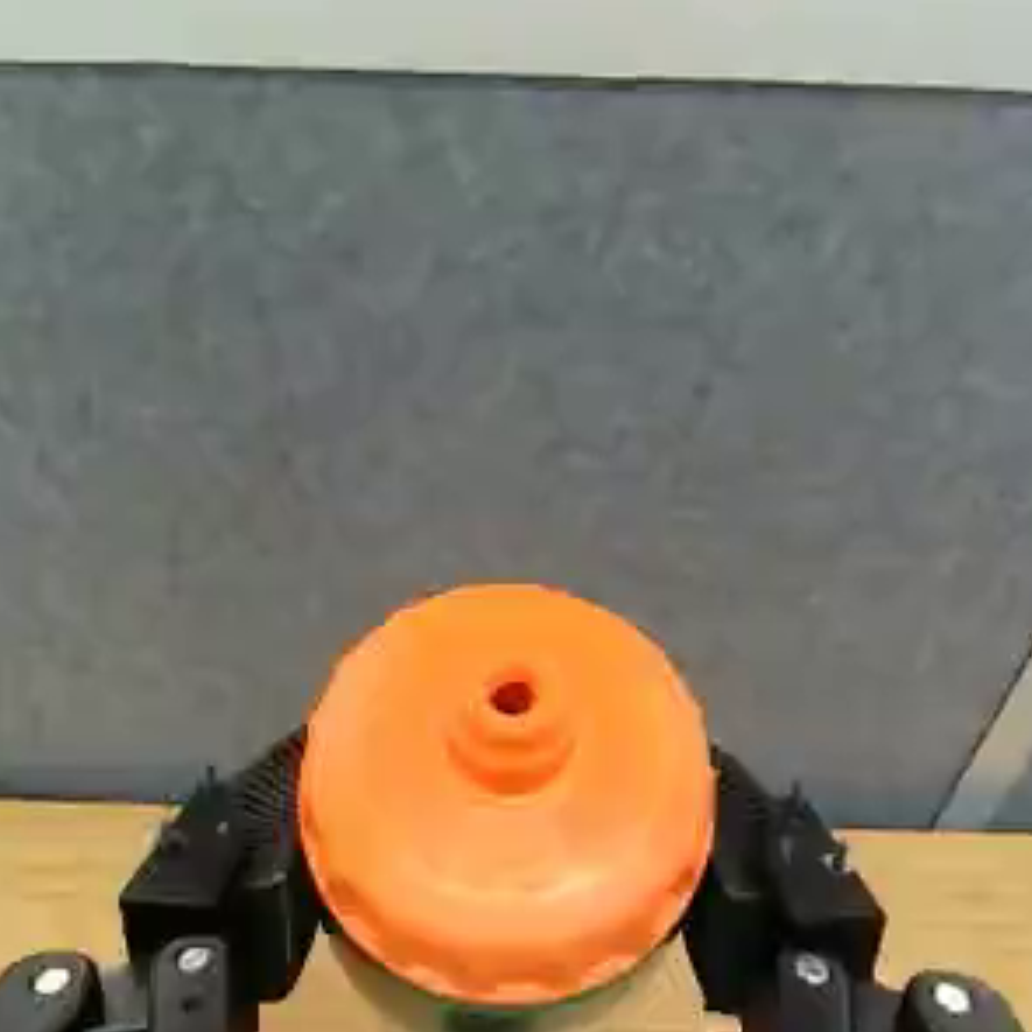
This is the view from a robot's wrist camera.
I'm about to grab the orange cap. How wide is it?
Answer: 66 mm wide.
